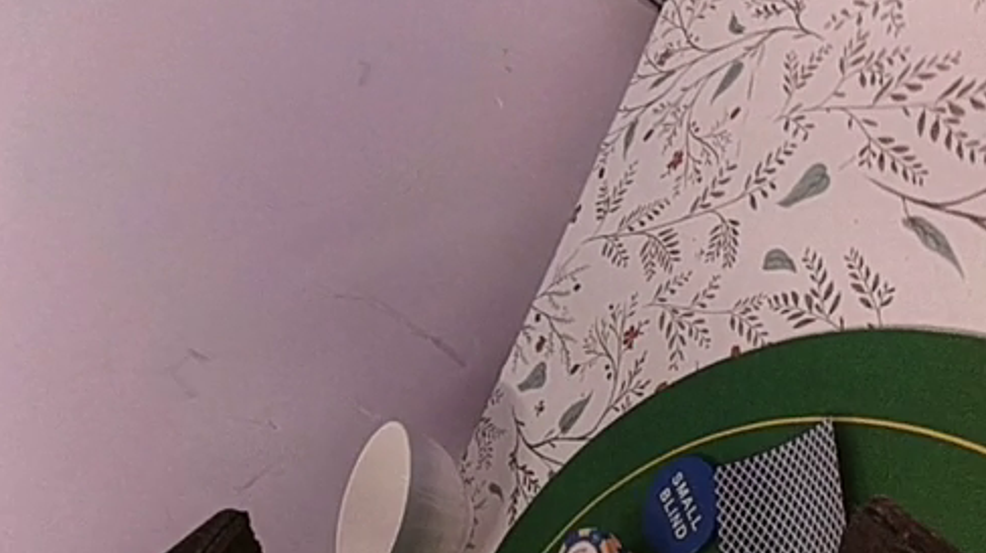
**Question:** If a tape measure were stretched from the white cup seen at (x=403, y=517) to the blue disc seen at (x=683, y=495), which way would it unroll in the image, right or left?
**Answer:** Right.

**Question:** To bring the blue disc seen at (x=683, y=495) toward the white cup seen at (x=403, y=517), should the gripper drag it leftward in the image?
**Answer:** Yes.

